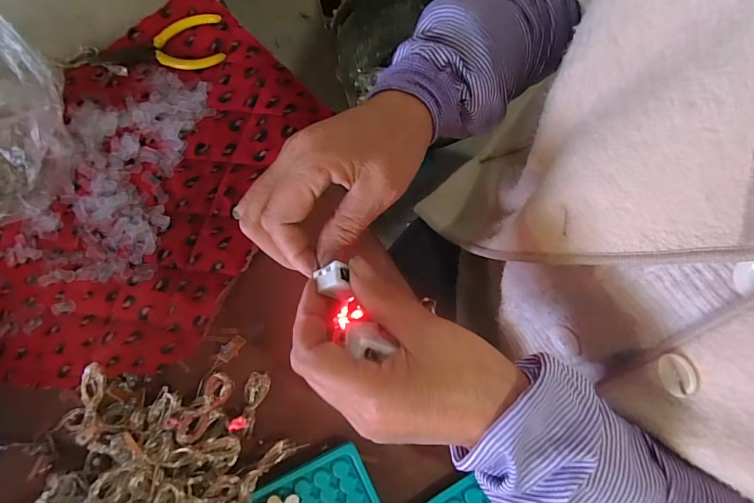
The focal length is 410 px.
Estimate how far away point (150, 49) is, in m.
0.368
